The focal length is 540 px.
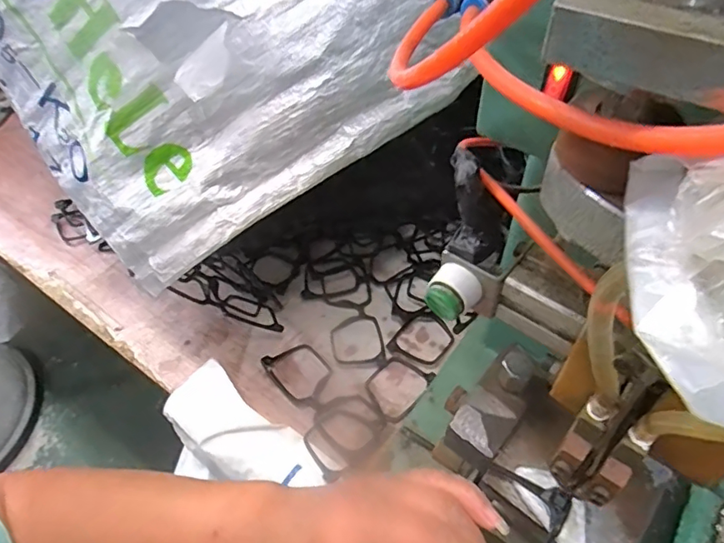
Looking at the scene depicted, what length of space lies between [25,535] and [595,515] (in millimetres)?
314

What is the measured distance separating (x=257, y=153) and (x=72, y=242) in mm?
394

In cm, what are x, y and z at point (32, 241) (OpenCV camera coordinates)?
(-41.3, -3.8, 67.2)

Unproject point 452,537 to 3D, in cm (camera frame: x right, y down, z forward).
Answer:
(4.0, 11.8, 23.8)

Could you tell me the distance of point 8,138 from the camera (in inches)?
31.20

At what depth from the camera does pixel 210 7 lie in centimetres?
35.9

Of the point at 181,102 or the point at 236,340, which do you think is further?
the point at 236,340

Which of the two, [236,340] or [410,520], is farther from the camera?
[236,340]

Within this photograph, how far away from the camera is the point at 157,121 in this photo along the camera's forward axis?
394 millimetres

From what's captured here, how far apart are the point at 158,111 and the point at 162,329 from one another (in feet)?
0.92

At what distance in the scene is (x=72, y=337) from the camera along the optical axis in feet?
4.56

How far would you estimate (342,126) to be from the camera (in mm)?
413

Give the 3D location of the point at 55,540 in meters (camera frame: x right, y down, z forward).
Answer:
(-0.174, 0.153, 0.303)

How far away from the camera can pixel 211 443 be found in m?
0.51

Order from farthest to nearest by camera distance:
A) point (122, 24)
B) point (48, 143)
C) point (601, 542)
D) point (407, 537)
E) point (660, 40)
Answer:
point (48, 143) > point (122, 24) > point (601, 542) > point (407, 537) > point (660, 40)

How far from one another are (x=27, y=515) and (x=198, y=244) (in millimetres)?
205

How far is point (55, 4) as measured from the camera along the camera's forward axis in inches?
15.13

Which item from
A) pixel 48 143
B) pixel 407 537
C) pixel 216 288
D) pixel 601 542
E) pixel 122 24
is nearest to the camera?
pixel 407 537

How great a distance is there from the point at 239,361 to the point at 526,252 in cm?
38.4

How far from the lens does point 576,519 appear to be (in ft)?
0.89

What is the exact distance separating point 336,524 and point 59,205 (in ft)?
1.99

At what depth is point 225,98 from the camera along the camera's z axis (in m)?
0.39

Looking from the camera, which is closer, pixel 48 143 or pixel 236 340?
pixel 48 143
